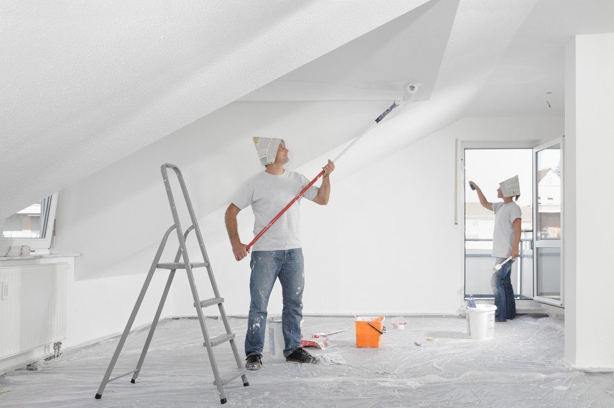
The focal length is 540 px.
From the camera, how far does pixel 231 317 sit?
5527mm

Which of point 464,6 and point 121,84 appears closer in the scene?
point 121,84

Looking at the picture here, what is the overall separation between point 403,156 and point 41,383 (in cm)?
406

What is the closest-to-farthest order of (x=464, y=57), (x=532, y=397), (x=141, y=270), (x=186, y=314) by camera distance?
1. (x=532, y=397)
2. (x=464, y=57)
3. (x=141, y=270)
4. (x=186, y=314)

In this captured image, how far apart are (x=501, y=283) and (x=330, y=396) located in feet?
10.2

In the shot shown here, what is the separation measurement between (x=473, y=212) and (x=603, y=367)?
12.8m

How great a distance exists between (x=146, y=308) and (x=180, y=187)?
6.07 feet

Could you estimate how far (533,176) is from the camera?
5641mm

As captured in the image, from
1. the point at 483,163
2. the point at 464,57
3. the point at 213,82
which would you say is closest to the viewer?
the point at 213,82

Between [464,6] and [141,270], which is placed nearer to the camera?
[464,6]

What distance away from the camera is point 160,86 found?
2.05 m

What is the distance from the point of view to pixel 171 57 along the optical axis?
5.98 ft

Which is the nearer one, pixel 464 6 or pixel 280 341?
pixel 464 6

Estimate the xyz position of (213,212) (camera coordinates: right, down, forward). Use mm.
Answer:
(-705, 68, 4074)

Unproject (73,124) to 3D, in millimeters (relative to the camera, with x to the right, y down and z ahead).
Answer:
(-863, -295, 1989)

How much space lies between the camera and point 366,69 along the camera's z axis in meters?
3.24

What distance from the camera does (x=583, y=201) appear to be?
3.22 meters

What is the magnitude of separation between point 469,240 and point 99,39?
7.65m

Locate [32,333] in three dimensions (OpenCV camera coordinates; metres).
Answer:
(-1.67, 0.79, 3.28)

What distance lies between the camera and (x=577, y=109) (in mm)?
3227

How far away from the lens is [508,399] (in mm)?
2637

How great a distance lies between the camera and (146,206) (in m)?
3.75

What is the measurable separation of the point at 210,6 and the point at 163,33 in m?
0.16
